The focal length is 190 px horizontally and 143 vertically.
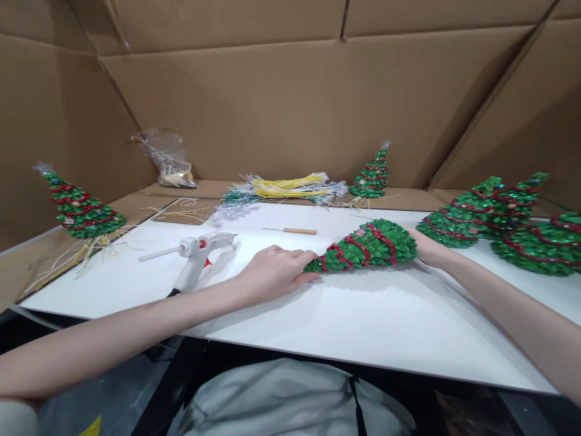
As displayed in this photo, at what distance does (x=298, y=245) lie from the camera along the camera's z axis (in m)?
0.39

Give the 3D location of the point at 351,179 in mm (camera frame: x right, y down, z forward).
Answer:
(197, -168, 640)

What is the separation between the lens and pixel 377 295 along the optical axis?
0.29 meters

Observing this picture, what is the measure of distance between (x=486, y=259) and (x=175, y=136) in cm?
88.4

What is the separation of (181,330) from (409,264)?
0.37 m

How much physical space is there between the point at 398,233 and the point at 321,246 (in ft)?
0.47

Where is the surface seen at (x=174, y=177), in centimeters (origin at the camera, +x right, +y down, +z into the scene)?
(-38.6, -17.7, 59.8)

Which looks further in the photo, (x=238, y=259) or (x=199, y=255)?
(x=238, y=259)

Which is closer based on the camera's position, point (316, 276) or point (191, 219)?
point (316, 276)

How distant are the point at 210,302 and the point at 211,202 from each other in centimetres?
40.1

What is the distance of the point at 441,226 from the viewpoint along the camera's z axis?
1.291 feet

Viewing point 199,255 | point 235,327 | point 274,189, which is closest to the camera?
point 235,327

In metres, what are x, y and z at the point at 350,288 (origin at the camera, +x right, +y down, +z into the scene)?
(0.092, 0.144, 0.303)

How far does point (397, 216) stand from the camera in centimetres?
49.8

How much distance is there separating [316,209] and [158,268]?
39.5 centimetres

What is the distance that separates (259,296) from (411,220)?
0.43 metres

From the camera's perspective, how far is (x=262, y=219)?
0.47m

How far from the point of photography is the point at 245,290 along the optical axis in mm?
229

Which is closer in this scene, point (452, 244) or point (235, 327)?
point (235, 327)

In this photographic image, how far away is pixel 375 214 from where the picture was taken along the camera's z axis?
50.3 centimetres

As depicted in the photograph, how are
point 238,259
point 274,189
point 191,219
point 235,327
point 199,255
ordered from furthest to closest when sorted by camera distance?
point 274,189
point 191,219
point 238,259
point 199,255
point 235,327

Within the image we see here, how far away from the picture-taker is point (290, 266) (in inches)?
9.66

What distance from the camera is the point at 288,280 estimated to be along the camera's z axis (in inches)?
9.75
